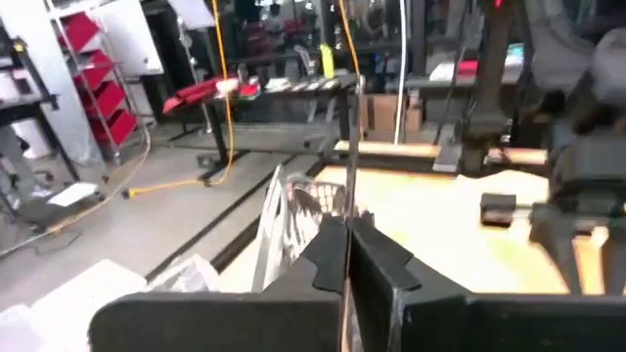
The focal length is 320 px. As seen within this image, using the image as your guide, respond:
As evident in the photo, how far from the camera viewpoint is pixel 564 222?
28.6 centimetres

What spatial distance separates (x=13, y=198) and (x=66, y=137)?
0.668 metres

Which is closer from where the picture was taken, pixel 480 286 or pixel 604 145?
pixel 604 145

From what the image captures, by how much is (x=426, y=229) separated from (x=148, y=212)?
249.6 cm

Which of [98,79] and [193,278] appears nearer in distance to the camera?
[193,278]

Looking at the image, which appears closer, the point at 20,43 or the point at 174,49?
the point at 20,43

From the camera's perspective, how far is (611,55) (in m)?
0.274

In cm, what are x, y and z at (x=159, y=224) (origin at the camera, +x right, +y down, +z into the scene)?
(-115.8, 33.5, 233.8)

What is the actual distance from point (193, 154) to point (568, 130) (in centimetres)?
363.4

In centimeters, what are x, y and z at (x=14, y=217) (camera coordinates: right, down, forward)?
(-260.7, 33.0, 270.8)

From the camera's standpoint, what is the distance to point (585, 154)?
27.4 centimetres

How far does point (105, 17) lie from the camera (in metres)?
3.207

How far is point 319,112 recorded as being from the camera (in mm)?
3469

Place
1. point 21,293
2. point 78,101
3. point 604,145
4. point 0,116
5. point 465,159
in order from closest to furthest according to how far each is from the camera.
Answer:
point 604,145, point 465,159, point 21,293, point 0,116, point 78,101

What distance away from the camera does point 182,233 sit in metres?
2.182

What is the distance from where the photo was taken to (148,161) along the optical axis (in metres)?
3.560

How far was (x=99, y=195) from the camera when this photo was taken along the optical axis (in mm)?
2946

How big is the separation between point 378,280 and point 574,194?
0.310 metres

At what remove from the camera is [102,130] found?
10.828 feet

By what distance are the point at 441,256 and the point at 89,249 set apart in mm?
2458

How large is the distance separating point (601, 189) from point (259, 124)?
4075 mm

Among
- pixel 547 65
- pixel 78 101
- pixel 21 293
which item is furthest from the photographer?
pixel 78 101

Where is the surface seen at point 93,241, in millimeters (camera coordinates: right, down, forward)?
(-1605, 445, 2261)
